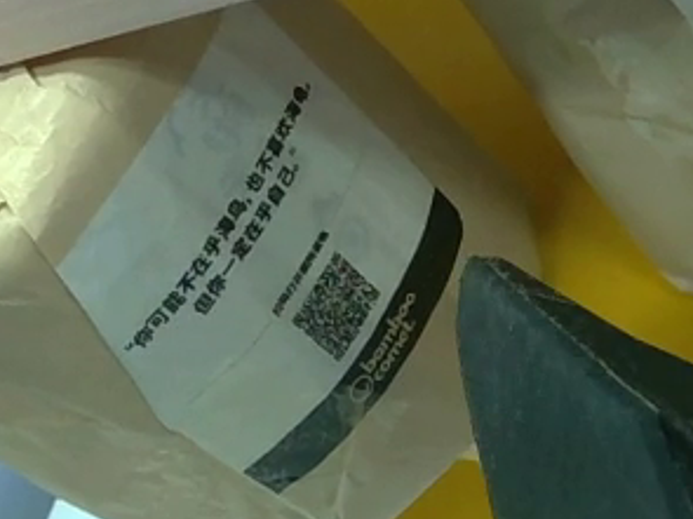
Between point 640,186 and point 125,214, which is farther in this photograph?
point 640,186

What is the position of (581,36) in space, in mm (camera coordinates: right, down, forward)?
(33, -31, 145)

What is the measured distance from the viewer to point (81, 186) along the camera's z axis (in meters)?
0.140

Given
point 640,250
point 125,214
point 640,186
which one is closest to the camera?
point 125,214

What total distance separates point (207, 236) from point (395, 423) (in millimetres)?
59

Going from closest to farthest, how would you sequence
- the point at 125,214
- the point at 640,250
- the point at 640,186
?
the point at 125,214 → the point at 640,186 → the point at 640,250

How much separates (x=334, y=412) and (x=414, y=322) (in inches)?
0.83

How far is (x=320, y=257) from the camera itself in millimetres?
169

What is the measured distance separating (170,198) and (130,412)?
3.7 centimetres

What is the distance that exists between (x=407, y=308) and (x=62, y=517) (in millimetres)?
617

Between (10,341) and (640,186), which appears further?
(640,186)

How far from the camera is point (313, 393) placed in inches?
6.99

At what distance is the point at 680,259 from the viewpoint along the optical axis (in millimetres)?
189

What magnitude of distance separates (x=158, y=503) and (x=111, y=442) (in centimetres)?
2.2

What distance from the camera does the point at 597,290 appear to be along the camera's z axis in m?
0.215

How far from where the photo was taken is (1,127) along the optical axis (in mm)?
144

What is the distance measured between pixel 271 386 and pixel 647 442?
90 mm

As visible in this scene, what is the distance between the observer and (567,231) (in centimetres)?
22.7

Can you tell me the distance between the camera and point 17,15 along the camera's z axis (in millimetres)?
132

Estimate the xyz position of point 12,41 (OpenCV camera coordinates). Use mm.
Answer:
(-48, -31, 139)

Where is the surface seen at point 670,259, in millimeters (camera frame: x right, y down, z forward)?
(58, -1, 192)

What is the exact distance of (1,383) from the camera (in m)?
0.154
